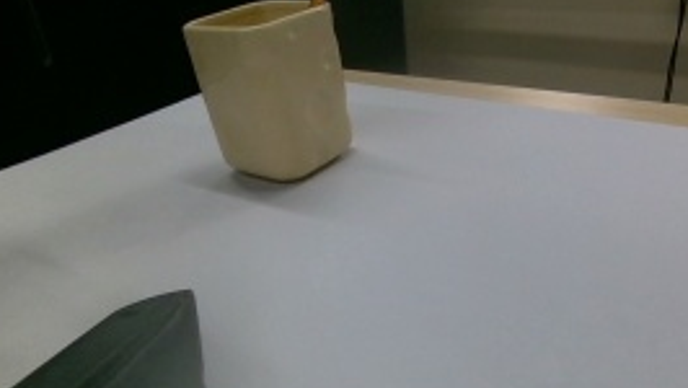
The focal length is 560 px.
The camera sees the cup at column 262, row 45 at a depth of 13.8 in.
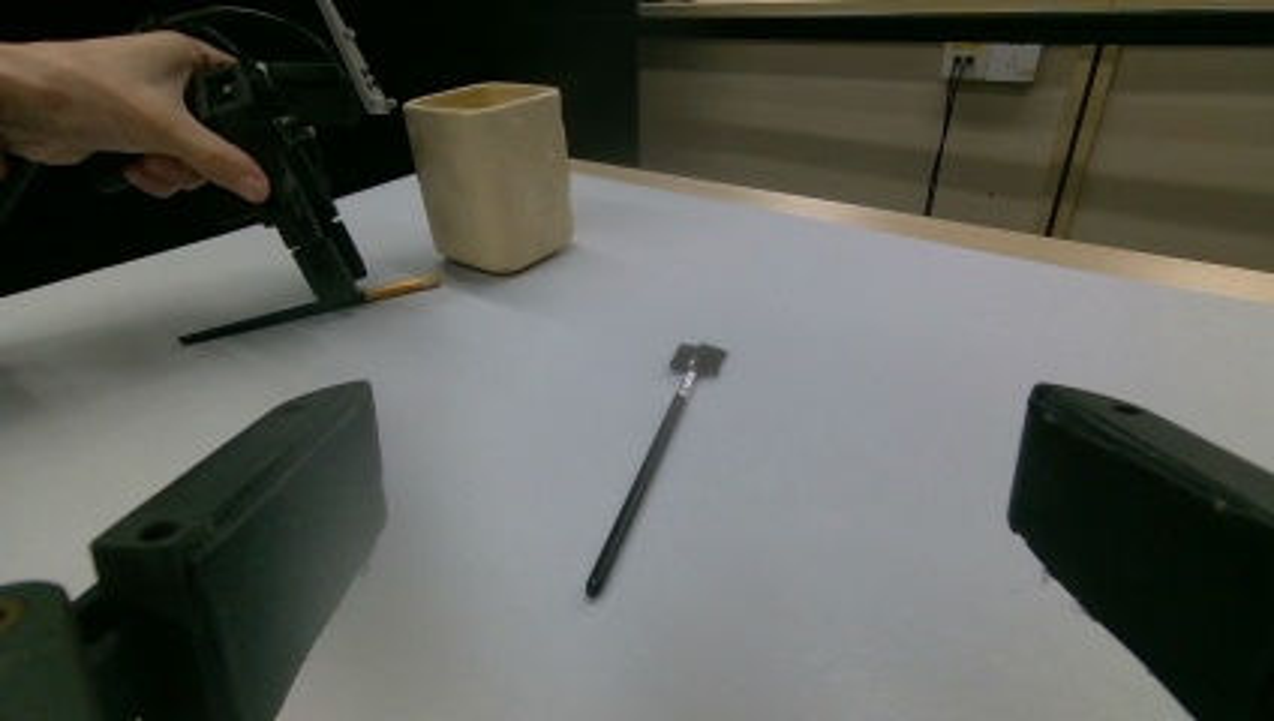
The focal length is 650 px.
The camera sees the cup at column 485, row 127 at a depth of 15.4 in.
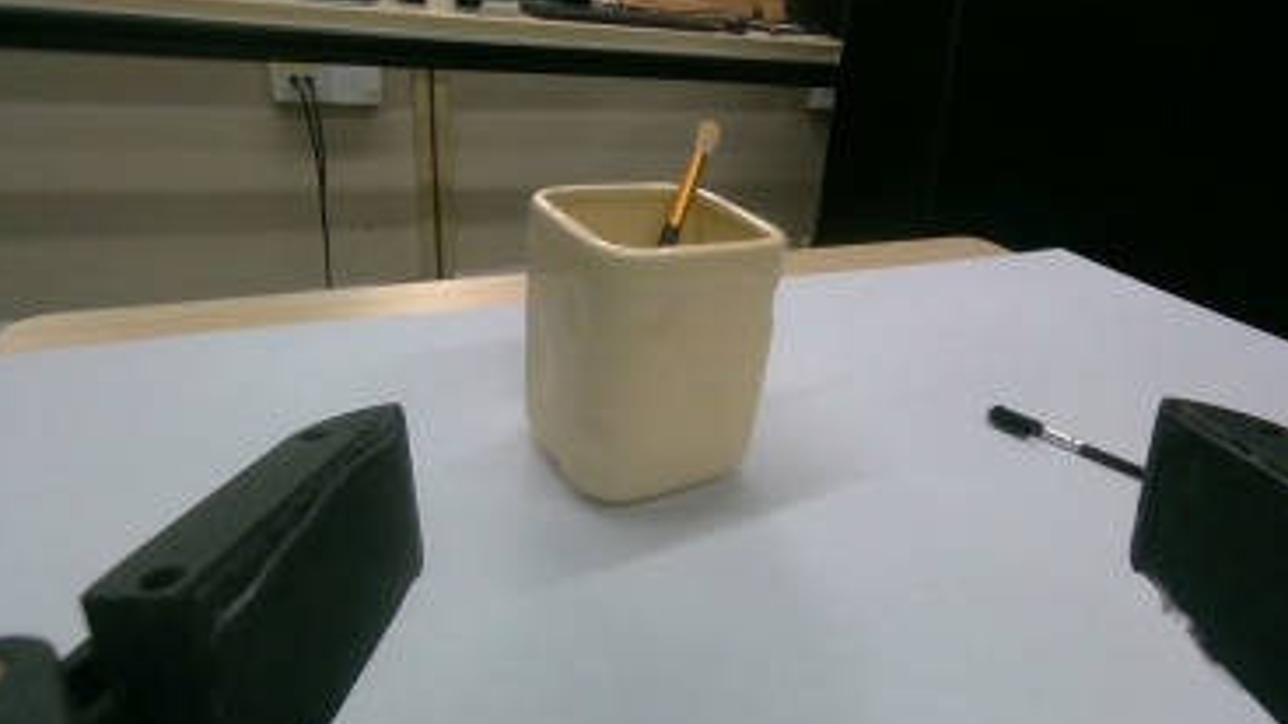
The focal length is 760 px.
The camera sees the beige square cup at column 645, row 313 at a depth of 10.3 in.
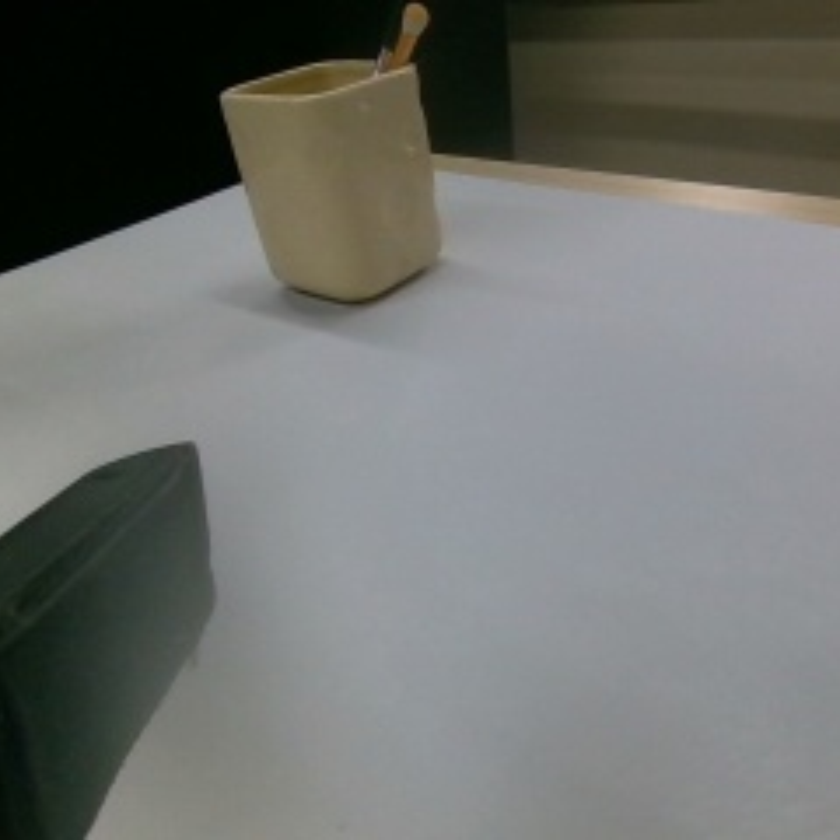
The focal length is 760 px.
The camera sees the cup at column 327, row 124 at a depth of 14.1 in.
